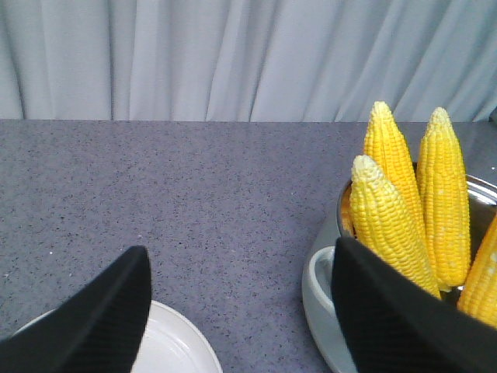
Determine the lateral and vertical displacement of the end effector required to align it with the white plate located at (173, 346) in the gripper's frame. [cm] Move 5.7 centimeters left and 20.2 centimeters down.
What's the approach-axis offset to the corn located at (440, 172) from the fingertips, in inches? About 10.0 inches.
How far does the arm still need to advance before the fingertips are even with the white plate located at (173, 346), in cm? The white plate located at (173, 346): 16.5 centimeters.
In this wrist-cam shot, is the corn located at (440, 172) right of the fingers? yes
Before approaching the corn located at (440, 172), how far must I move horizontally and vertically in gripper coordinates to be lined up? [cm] Move the gripper 20.3 centimeters right and 7.3 centimeters down.
